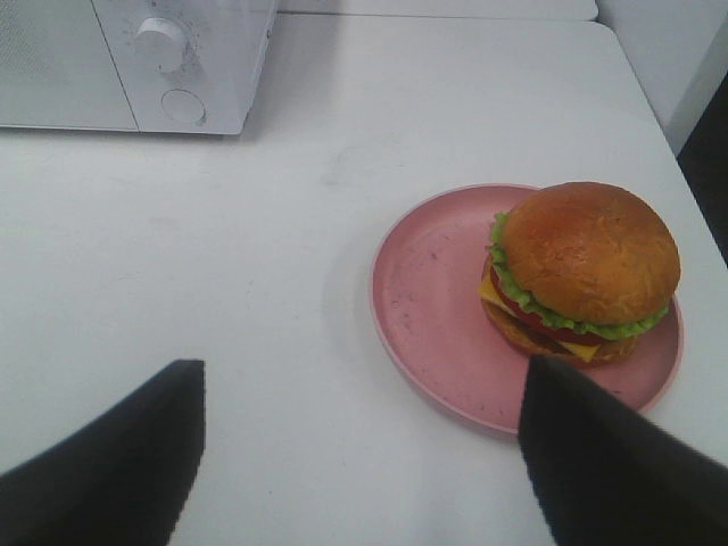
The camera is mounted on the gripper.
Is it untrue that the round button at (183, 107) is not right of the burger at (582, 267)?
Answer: No.
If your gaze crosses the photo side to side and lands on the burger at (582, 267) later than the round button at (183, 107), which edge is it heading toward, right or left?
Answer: Right.
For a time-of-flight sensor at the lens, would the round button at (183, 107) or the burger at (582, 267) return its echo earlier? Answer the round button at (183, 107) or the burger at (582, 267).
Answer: The burger.
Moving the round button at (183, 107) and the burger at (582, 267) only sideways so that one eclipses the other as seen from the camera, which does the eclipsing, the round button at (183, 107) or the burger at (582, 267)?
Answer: The burger.
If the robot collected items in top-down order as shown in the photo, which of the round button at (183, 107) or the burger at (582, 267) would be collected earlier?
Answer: The round button.
